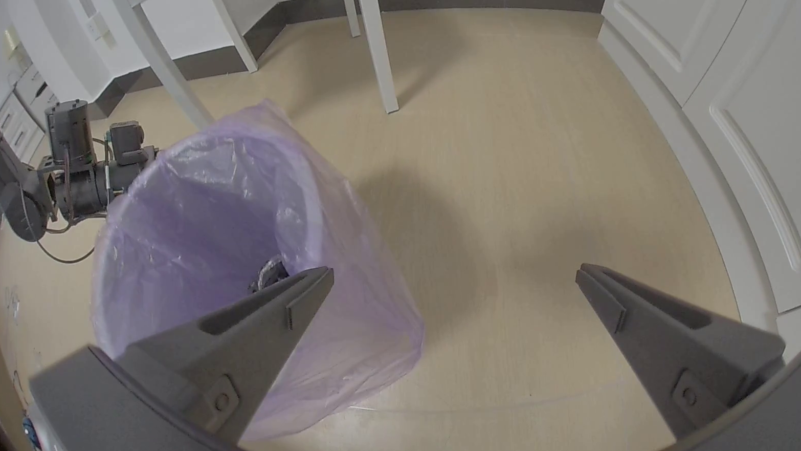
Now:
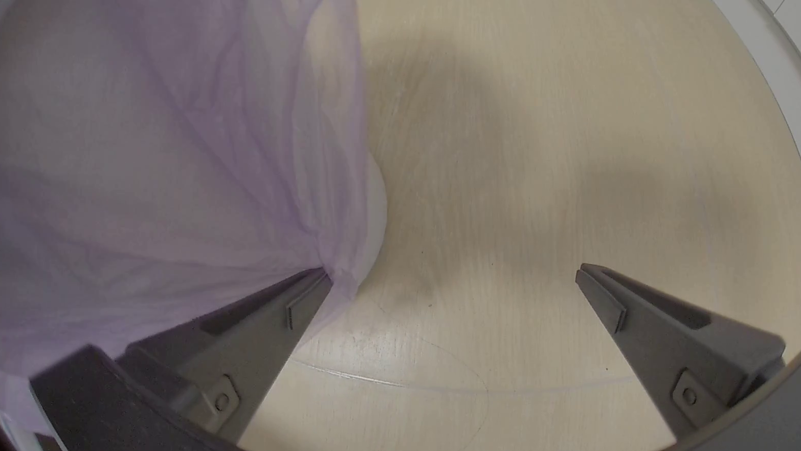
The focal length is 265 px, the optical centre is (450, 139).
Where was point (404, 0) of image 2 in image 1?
[379, 127]
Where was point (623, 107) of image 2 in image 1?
[539, 215]
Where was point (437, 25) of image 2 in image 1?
[405, 154]
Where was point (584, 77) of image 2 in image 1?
[511, 193]
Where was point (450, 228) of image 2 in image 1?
[420, 310]
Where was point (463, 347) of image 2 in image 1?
[433, 384]
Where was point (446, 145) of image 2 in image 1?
[415, 253]
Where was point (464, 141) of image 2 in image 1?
[426, 250]
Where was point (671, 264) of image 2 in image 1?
[573, 324]
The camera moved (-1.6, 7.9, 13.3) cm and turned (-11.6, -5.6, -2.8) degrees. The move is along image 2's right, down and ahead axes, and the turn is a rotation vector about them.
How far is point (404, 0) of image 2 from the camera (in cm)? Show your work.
Match in image 1: (379, 127)
Lens distortion: too large to triangulate
Estimated depth ≈ 37.0 cm
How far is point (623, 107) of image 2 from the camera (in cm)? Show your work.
Match in image 1: (539, 215)
Lens distortion: too large to triangulate
Estimated depth ≈ 25.6 cm
